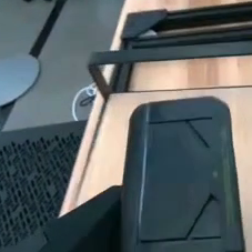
17 cm: is the dark tin near (x=182, y=196) farther than that from the camera? Write 1 for yes and 0 for no.
Answer: 0
Is it the case that the surface at (x=121, y=139) is closer to the camera than the surface at (x=129, y=226)? Write 1 for yes and 0 for no.
Answer: 0
Say which is nearer to the lens: the surface at (x=17, y=2) or the surface at (x=90, y=103).
Answer: The surface at (x=90, y=103).
Looking at this photo, what's the depth of the surface at (x=58, y=21)?
Answer: About 217.3 cm.
Tell me how far it is between the surface at (x=90, y=103) and the dark tin near (x=182, y=196).
Answer: About 155.5 cm.
I want to know how far the surface at (x=234, y=114) is from the camera.
Answer: About 20.3 cm.
